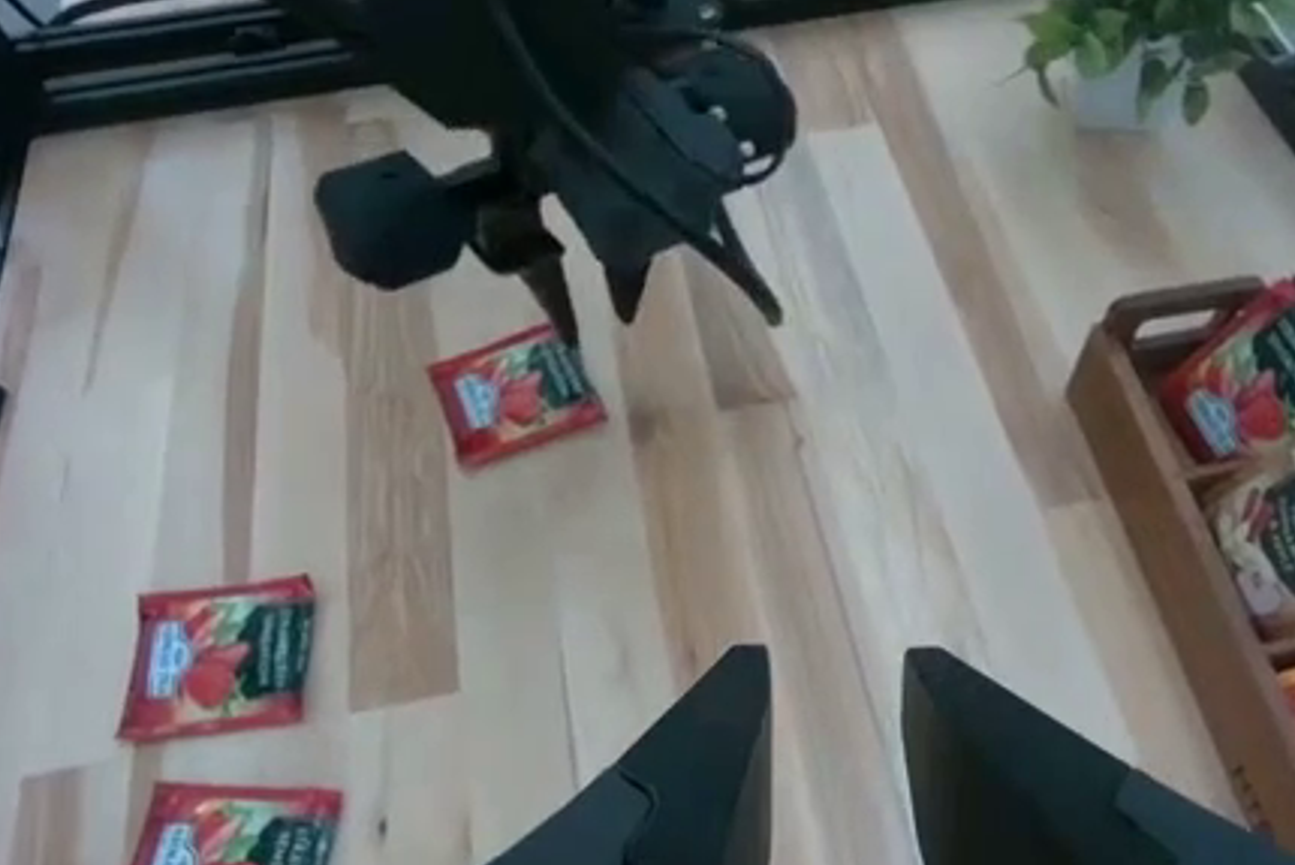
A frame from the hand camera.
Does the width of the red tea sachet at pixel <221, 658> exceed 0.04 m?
yes

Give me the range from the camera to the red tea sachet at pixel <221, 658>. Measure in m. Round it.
0.41 m from the camera.

